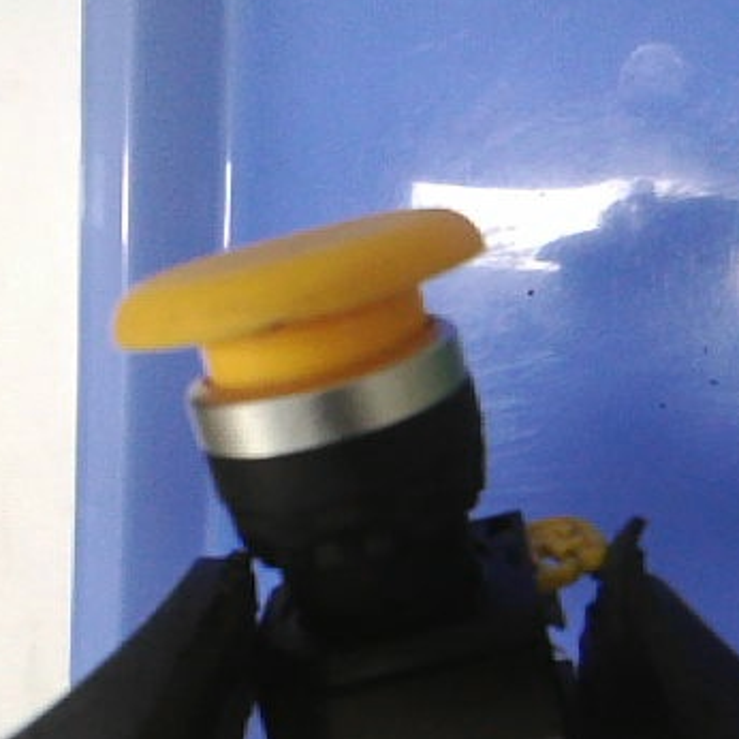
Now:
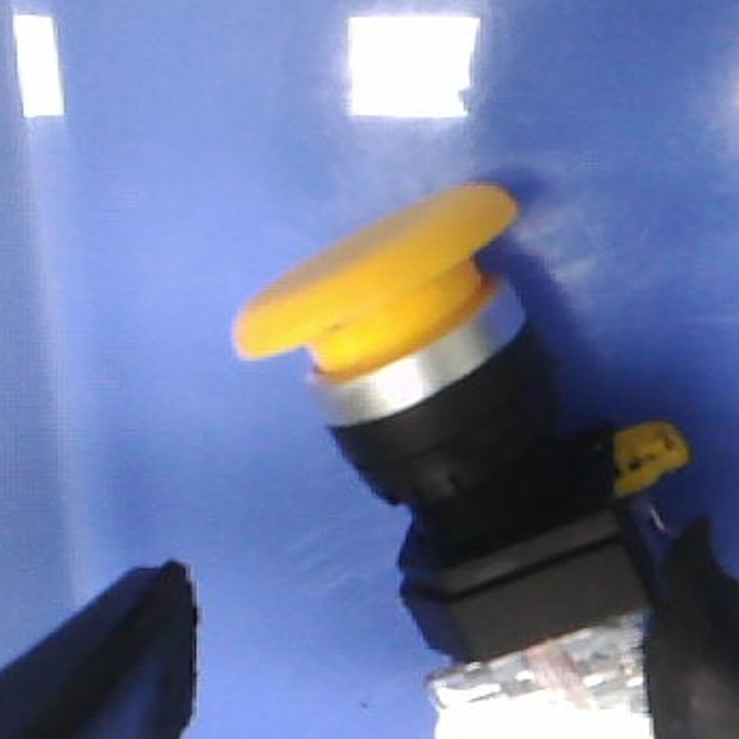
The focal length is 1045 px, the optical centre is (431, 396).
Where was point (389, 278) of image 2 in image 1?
moved
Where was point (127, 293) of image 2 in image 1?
hidden
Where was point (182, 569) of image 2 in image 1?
on the gripper
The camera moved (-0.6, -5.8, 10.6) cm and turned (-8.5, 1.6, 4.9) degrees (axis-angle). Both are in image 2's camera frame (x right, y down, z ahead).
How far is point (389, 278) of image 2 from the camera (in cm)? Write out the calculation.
Match in image 1: it moved, so can't triangulate
Estimated depth: about 11.5 cm
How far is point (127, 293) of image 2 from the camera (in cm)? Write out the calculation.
Match in image 1: hidden, so can't triangulate
Estimated depth: about 16.3 cm
